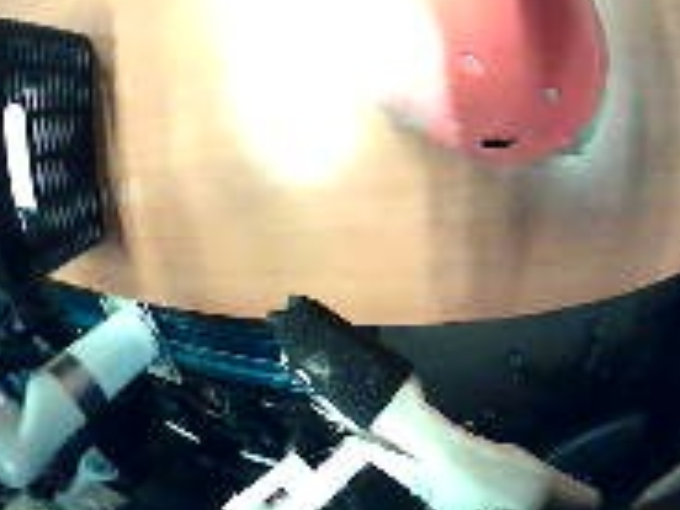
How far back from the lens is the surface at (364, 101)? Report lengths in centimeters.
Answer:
16.6 cm.
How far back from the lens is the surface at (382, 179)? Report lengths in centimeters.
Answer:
18.8 cm.
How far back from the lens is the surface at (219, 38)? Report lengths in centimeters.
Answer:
15.4 cm.
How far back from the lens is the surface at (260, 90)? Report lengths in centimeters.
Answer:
17.0 cm.
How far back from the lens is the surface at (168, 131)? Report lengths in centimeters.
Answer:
19.4 cm.
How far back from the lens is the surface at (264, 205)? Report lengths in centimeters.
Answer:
21.2 cm.
